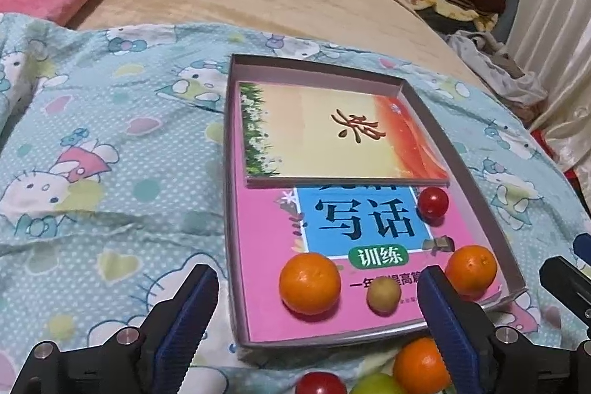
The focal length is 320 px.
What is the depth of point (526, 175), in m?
0.386
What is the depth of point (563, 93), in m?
1.132
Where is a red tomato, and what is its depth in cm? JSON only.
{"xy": [320, 392], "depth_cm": 15.1}
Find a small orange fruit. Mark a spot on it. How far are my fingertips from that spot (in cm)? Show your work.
Where the fingertips would meet: at (319, 268), depth ≈ 13.1 cm
Small orange fruit: at (311, 283), depth ≈ 18.0 cm
Ahead = object depth - fingertip depth = 18.0 - 13.1 = 4.9 cm
Right of the fingertips ≈ -0.5 cm
Down from the fingertips ≈ 2.2 cm
Total distance = sqrt(ahead^2 + right^2 + down^2) = sqrt(4.9^2 + (-0.5)^2 + 2.2^2) = 5.4 cm
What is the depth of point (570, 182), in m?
1.162
